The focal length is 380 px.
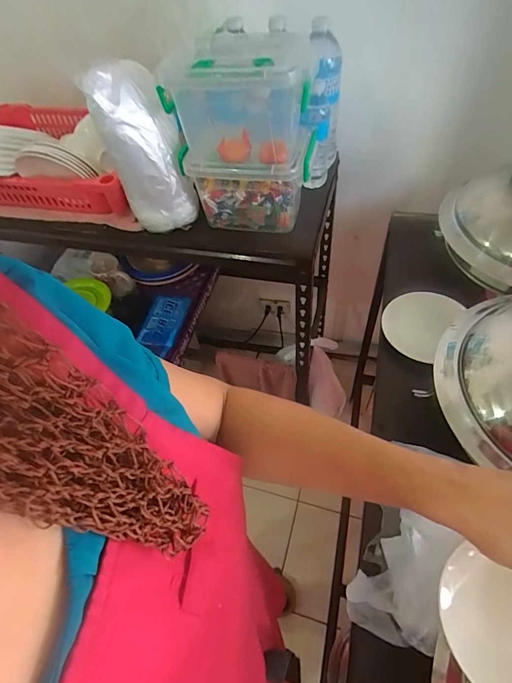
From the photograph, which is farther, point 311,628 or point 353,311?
point 353,311

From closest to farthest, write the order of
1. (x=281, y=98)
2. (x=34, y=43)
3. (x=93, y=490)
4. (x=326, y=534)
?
(x=93, y=490)
(x=281, y=98)
(x=34, y=43)
(x=326, y=534)

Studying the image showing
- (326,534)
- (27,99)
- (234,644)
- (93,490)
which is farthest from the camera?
(326,534)

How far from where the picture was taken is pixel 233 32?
26.93 inches

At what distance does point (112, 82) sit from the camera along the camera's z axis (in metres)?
0.560

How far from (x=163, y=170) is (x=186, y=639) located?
63.7cm

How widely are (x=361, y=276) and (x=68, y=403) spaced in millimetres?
1276

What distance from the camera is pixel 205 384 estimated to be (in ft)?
1.141

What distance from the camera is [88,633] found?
156 mm

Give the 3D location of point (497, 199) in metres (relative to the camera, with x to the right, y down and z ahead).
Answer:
(0.382, -0.224, 0.606)

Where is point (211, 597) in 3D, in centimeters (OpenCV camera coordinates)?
(-2.5, 14.5, 21.7)

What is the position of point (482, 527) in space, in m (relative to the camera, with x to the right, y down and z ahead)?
(0.143, 0.118, 0.243)

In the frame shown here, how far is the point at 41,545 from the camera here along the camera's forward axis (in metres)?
0.160

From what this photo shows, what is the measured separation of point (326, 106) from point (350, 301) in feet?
2.769

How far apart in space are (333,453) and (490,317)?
1.218 ft

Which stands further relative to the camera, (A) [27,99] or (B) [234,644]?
(A) [27,99]

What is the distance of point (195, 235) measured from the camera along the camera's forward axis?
2.425ft

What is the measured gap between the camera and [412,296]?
0.682 m

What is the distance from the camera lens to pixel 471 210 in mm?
649

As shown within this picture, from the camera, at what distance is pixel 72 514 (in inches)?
6.16

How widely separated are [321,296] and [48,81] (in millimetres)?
894

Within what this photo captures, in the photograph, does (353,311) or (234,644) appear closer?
(234,644)

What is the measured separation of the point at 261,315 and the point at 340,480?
1.292 meters
